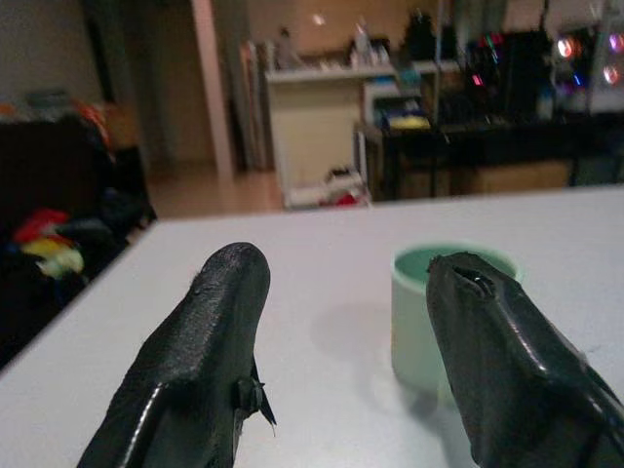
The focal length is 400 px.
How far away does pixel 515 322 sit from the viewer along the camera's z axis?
65 mm

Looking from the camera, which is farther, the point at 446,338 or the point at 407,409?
the point at 407,409

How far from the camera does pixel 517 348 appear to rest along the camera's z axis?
0.204 feet

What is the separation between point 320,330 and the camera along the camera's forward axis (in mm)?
366

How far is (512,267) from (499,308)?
0.218 meters

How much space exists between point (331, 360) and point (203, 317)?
278 millimetres

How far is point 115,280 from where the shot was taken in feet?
1.654

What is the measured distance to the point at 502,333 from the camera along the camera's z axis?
2.56 inches

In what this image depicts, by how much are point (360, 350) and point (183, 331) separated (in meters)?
0.288

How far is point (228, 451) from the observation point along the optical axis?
7.3 centimetres

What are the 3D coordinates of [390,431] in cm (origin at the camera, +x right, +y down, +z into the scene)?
(4.9, 13.1, 26.1)

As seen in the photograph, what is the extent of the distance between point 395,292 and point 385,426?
90 mm

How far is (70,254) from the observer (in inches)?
41.73

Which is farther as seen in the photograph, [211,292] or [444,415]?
[444,415]

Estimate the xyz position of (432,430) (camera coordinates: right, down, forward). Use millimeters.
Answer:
(76, 129, 259)

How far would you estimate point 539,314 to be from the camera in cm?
6.7

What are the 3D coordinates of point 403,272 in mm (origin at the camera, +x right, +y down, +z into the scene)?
(66, 30, 301)

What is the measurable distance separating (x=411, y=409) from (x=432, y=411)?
0.54 inches

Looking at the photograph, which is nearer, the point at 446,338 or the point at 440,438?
the point at 446,338

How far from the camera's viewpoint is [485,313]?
2.77 inches
